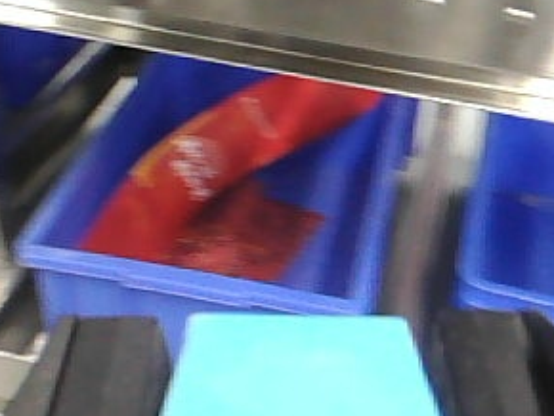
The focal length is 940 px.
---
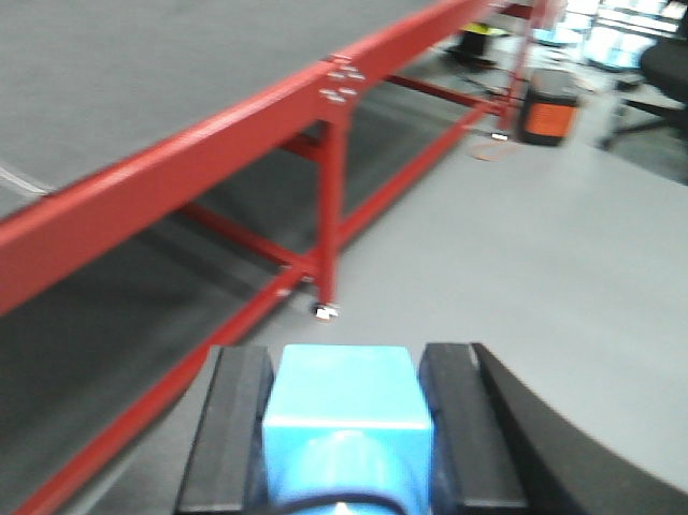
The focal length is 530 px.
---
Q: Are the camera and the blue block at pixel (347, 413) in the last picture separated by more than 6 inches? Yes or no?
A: no
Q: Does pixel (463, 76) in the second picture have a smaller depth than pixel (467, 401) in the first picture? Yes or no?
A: no
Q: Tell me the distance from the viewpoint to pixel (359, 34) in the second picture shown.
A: 47.1 inches
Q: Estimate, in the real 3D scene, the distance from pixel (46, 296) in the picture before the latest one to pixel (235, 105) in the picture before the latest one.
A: 15.6 inches
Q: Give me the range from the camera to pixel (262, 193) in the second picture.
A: 81.1 inches
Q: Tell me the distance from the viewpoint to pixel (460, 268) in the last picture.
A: 69.4 inches
